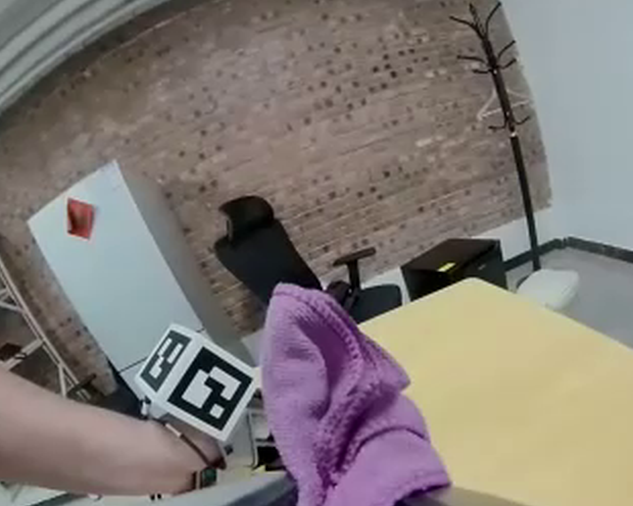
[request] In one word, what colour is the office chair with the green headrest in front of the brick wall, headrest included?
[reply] Black
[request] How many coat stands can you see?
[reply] Just one
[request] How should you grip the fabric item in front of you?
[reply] Pinch a fold gently
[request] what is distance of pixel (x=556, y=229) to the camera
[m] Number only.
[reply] 2.21
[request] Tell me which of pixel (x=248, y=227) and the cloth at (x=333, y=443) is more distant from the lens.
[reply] pixel (x=248, y=227)
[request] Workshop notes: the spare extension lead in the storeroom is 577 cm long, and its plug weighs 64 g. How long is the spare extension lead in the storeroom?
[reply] The spare extension lead is 577 cm long.
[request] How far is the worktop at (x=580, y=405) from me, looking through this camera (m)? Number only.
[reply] 0.25
